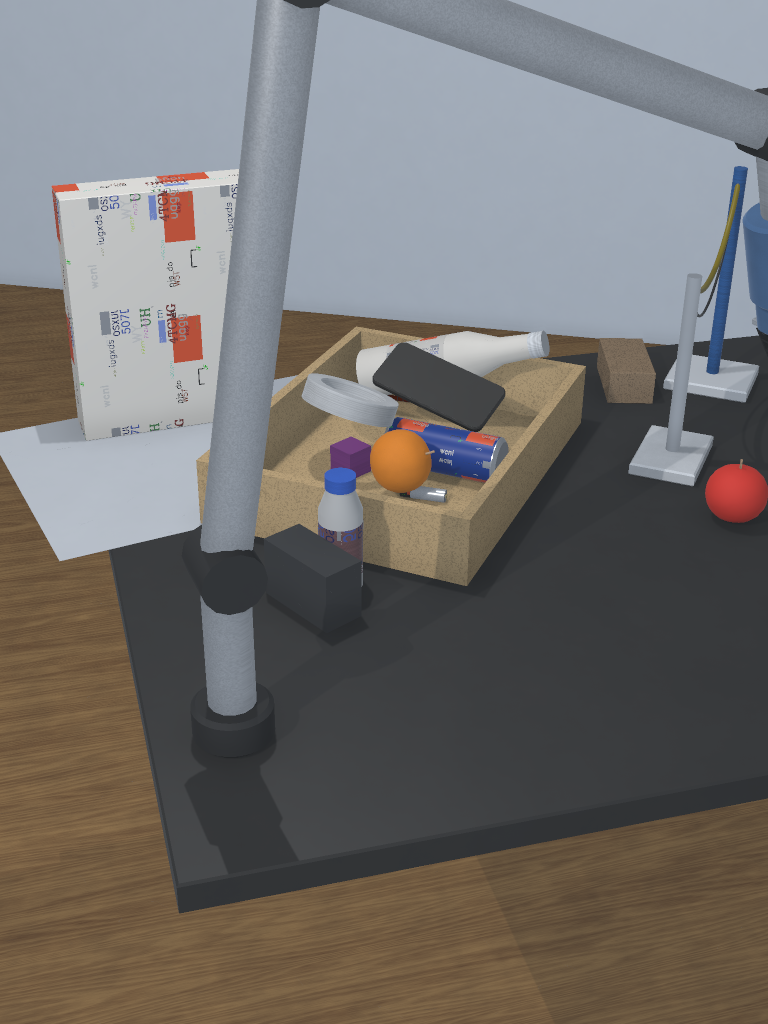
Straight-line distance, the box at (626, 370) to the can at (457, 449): 0.32 m.
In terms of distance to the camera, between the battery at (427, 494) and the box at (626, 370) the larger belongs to the box.
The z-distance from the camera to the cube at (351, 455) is 1.50 m.
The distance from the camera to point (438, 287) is 3.96 m.
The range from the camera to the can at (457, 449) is 1.49 m.
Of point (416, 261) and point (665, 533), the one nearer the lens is point (665, 533).
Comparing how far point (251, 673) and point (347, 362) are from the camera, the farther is point (347, 362).
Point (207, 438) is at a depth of 1.61 m.
